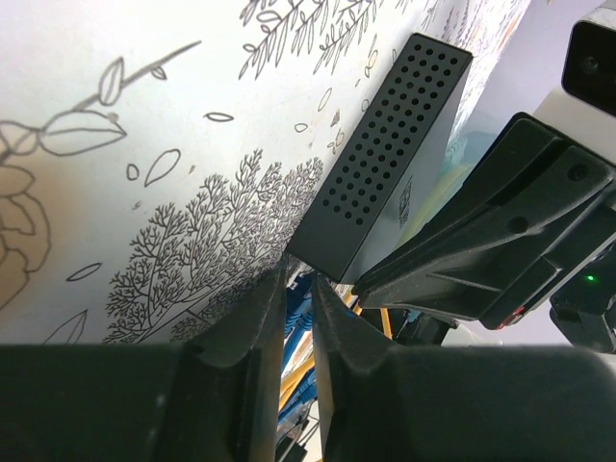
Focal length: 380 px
Along the viewing direction, how far away is the spot at <362, 216>?
A. 99 mm
B. 68 mm
C. 142 mm
C
Report the depth value at the spot at <320, 67>.
A. 97 mm
B. 52 mm
A
Find the real distance, not the image one, between the spot at <362, 216> and the spot at <403, 16>.
A. 134 mm
B. 37 mm
C. 71 mm
D. 20 mm
C
Straight-line distance, the spot at <211, 262> to the spot at <590, 327>?
A. 495 mm
B. 1491 mm
C. 285 mm
D. 859 mm
C
